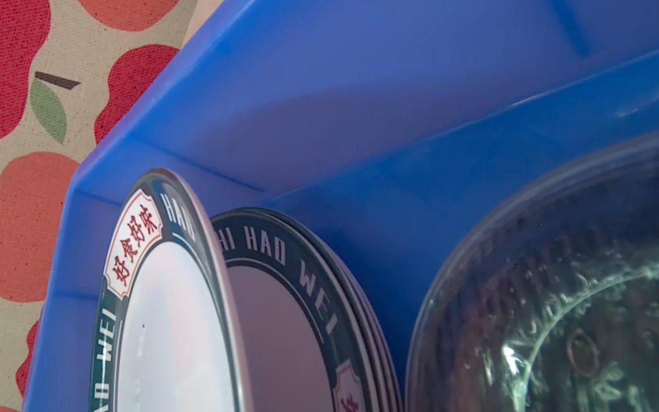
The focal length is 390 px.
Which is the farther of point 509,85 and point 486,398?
point 509,85

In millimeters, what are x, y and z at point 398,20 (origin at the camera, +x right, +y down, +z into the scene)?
(17, -48, 117)

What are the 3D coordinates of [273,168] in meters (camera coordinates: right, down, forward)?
(-0.030, -0.018, 0.195)

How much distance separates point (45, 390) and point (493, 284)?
23.3 centimetres

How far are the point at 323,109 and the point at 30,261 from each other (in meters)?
0.470

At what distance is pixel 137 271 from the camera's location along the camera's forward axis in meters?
0.171

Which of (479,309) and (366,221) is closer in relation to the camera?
(479,309)

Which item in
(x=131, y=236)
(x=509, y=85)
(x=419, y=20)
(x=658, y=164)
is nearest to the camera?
(x=658, y=164)

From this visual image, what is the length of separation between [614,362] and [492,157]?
0.071 meters

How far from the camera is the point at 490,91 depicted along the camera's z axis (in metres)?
0.145

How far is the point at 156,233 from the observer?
15.6 centimetres

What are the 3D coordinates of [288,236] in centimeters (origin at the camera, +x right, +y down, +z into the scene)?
(-1.8, 1.2, 16.0)

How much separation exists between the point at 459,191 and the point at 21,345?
56.9 centimetres

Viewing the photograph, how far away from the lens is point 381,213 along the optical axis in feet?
0.582

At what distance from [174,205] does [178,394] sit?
0.078 meters

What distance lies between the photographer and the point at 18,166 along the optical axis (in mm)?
387

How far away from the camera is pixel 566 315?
0.361 ft

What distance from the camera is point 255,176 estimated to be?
20.3cm

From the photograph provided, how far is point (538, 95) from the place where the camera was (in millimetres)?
147

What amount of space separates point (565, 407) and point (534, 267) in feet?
0.106

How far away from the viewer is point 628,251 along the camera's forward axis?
0.103 m

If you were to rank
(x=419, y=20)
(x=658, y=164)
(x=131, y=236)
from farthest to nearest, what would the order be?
(x=131, y=236) > (x=419, y=20) > (x=658, y=164)

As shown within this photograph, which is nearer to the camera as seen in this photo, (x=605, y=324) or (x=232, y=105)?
(x=605, y=324)
